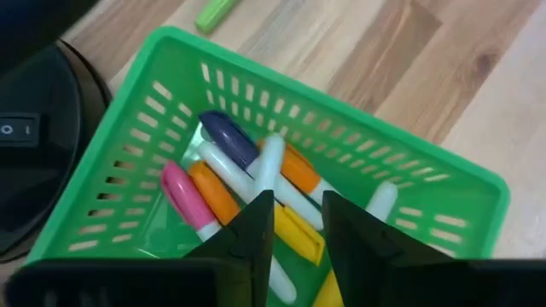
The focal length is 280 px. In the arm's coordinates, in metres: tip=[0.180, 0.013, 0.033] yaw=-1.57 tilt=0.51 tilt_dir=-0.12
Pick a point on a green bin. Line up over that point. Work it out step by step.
Green bin: at (401, 171)
Where the gripper would land: (291, 203)
Error right in the image ≈ 0.051 m
Error up in the image ≈ 0.015 m
Image right, in the arm's axes = (cos(yaw), sin(yaw)) = (cos(-1.57), sin(-1.57)) = (0.001, -1.000)
Image up, in the arm's axes = (-sin(yaw), cos(yaw)) = (1.000, 0.001)
Move = error right × image right + error up × image up = 0.051 × (0.001, -1.000) + 0.015 × (1.000, 0.001) = (0.015, -0.051) m
New position = tip + move = (0.180, 0.013) + (0.015, -0.051) = (0.195, -0.038) m
Length of the move = √(0.015² + (-0.051)²) = 0.053 m
Lined up before moving (within 0.02 m)? 0.053 ≥ 0.02, so no
